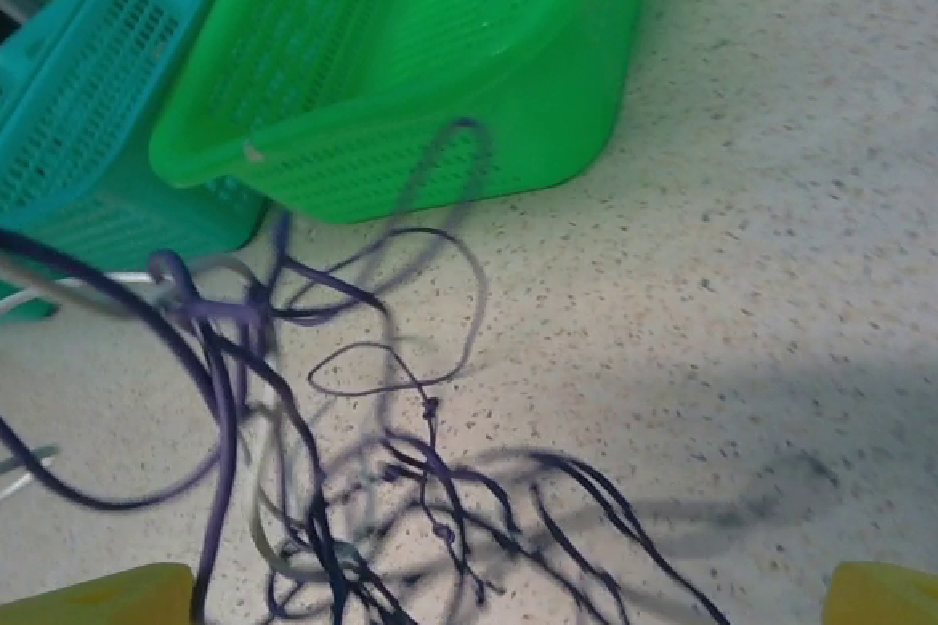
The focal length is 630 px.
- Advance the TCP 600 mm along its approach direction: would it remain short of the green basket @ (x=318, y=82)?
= no
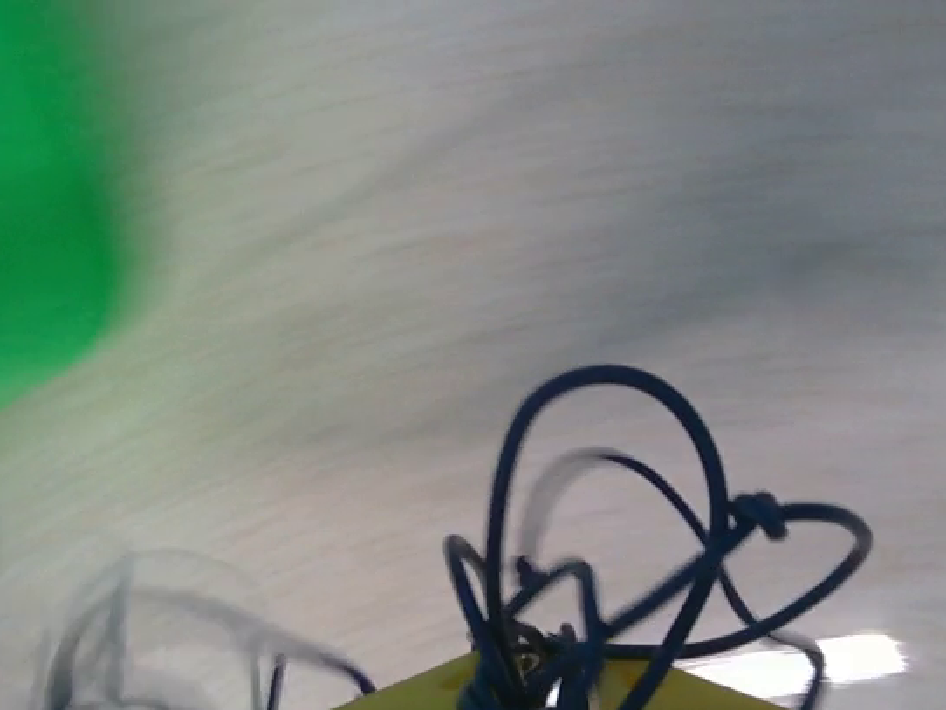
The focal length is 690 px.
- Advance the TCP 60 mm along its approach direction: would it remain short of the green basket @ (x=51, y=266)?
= yes
